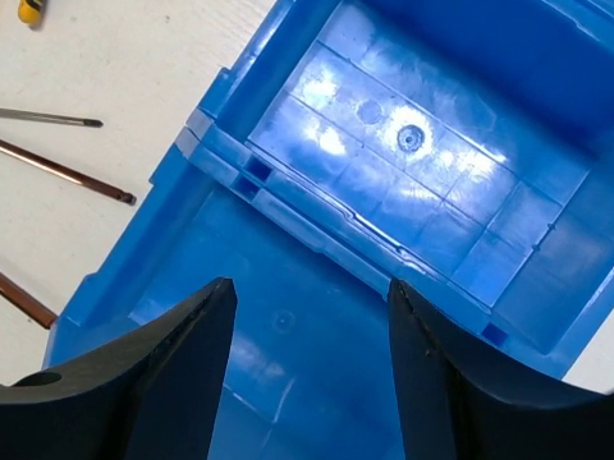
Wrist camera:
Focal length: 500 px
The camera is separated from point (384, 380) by 34.1 cm.
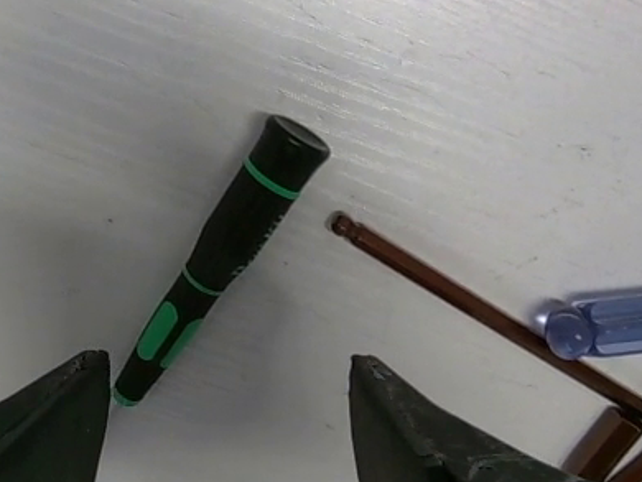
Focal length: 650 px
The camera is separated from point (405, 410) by 10.6 cm.
